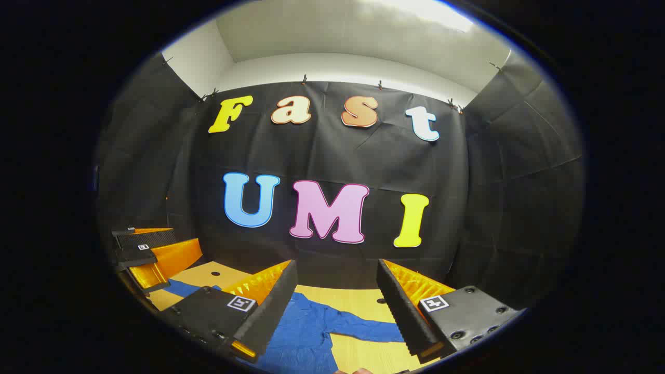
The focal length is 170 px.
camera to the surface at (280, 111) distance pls 0.83 meters
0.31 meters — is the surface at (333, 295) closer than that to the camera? No
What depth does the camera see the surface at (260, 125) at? 0.82 meters
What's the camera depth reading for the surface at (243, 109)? 0.83 meters
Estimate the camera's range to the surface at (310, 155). 0.79 meters
